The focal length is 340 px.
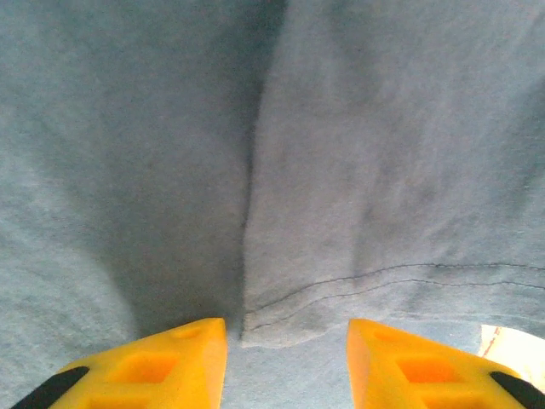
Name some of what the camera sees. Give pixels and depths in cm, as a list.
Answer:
- shirt (383,170): 9.5 cm

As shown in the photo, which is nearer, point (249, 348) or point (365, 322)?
point (365, 322)

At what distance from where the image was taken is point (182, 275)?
86 millimetres

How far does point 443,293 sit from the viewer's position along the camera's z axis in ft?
0.435

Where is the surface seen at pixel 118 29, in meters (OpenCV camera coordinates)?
(-0.028, -0.031, 0.058)

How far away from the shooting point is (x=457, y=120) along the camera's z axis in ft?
0.319

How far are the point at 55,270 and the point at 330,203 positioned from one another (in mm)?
69

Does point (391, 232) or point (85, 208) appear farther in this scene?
point (391, 232)

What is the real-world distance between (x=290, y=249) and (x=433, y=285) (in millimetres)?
69

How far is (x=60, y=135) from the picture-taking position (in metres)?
0.062

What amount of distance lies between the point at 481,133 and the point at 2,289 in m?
0.133

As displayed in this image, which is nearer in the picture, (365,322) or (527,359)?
(365,322)

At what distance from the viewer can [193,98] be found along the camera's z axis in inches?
2.67

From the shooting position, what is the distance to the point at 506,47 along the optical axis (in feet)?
0.301

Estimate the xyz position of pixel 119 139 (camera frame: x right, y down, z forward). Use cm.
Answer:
(-3.1, -1.3, 6.6)

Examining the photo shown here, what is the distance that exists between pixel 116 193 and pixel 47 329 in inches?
1.53

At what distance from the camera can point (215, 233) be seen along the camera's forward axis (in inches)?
3.31

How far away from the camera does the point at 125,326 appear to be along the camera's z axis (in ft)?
0.284
